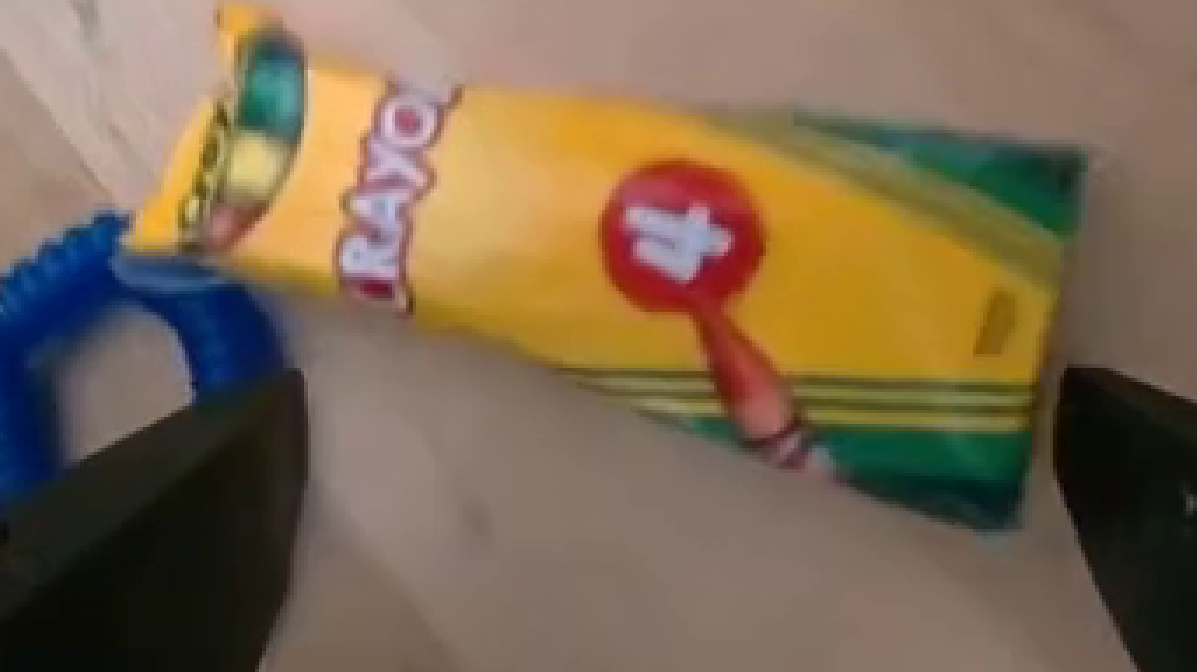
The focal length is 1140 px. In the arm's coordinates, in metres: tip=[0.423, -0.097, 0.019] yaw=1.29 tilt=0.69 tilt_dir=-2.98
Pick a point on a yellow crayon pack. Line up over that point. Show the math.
Yellow crayon pack: pixel (617, 267)
Spot straight below the gripper: (679, 410)
Gap right in the picture ≈ -0.003 m
Gap up in the picture ≈ 0.012 m
Picture right, in the arm's axes = (cos(yaw), sin(yaw)) = (cos(1.29), sin(1.29)) = (0.277, 0.961)
Picture up, in the arm's axes = (-sin(yaw), cos(yaw)) = (-0.961, 0.277)
Move = gap right × picture right + gap up × picture up = -0.003 × (0.277, 0.961) + 0.012 × (-0.961, 0.277) = (-0.012, 0.000) m
Goal = tip + move = (0.423, -0.097) + (-0.012, 0.000) = (0.411, -0.097) m
Distance to move = √((-0.012)² + 0.000²) = 0.012 m
Lined up to begin with (within 0.02 m)? 0.012 < 0.02, so yes
